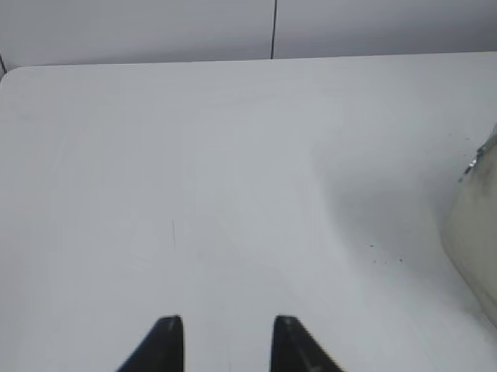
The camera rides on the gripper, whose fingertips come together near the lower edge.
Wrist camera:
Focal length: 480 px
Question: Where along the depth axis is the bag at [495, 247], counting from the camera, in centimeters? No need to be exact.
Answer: 38

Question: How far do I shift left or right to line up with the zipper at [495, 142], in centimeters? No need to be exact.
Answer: 20 right

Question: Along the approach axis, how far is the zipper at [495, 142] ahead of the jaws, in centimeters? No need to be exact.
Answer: 26

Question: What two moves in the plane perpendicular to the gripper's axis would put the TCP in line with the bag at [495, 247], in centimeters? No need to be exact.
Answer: 21 right, 8 down

